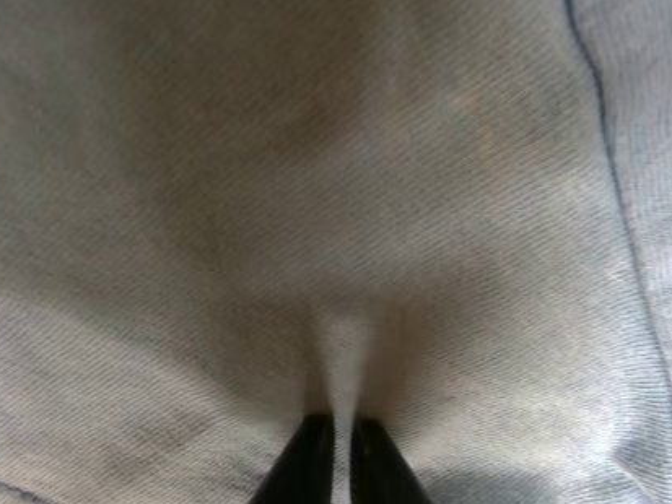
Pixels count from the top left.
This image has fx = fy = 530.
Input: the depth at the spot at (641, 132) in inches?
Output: about 2.6 in
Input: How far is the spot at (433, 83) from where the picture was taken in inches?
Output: about 2.4 in
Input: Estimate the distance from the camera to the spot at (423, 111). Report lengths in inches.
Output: about 2.5 in
